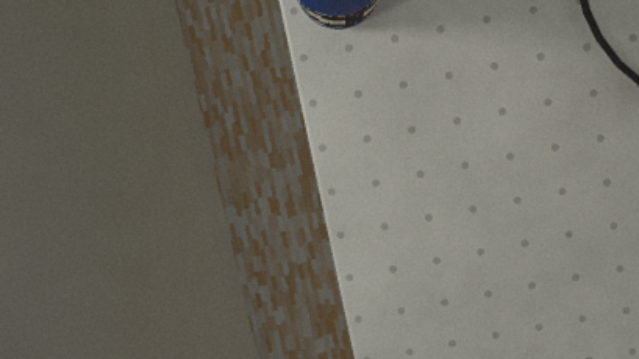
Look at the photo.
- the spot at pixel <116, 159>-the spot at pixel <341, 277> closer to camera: The spot at pixel <341, 277>.
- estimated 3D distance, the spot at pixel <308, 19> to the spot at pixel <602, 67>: 19 centimetres.
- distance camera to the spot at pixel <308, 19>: 43 centimetres.
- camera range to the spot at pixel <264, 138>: 120 centimetres.
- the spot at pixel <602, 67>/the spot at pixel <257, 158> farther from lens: The spot at pixel <257, 158>.
